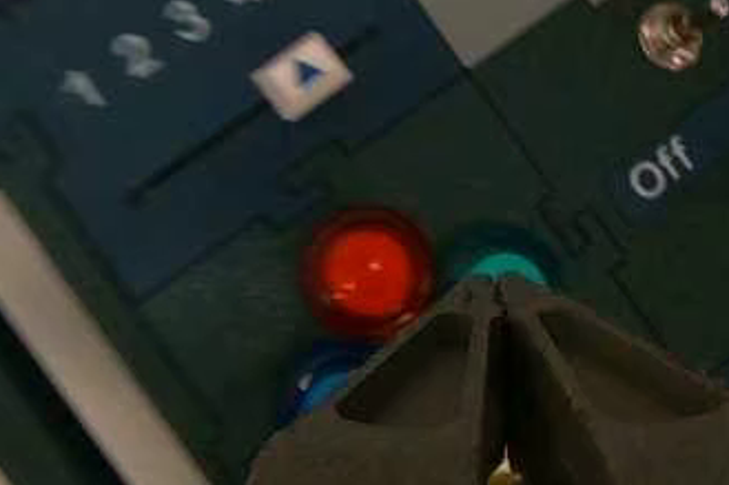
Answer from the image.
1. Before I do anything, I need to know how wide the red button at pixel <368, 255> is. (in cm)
Approximately 3.0 cm.
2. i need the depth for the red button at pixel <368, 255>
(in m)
Approximately 0.228 m.
